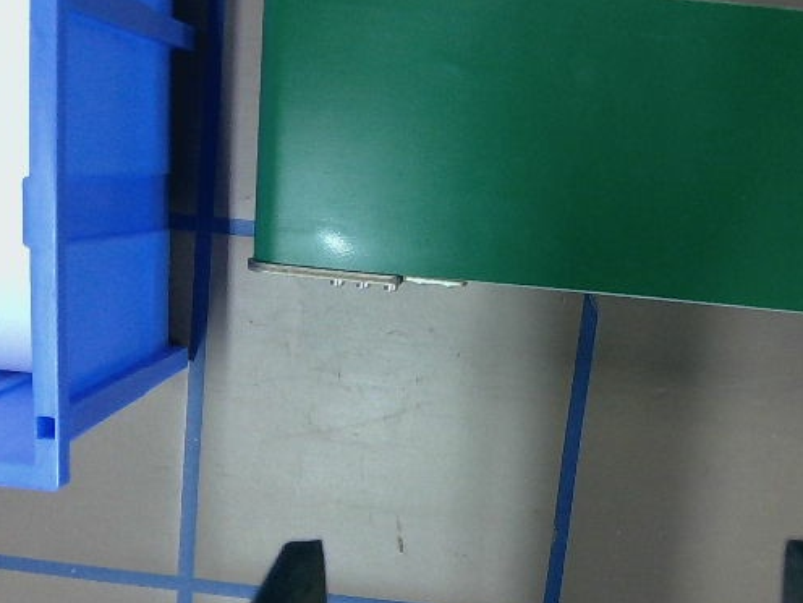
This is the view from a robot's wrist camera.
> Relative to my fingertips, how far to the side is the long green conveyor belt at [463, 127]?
Probably 3.4cm left.
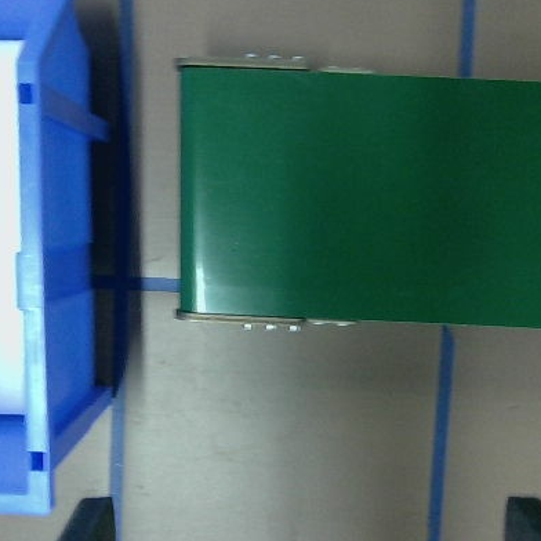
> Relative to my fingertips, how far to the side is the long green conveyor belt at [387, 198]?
Probably 6.0cm right.
